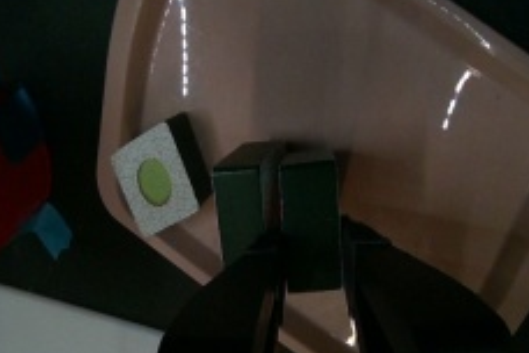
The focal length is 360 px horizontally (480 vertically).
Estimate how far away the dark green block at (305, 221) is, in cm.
13.1
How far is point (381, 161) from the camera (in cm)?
17.2
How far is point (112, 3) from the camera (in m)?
0.185
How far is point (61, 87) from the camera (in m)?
0.203
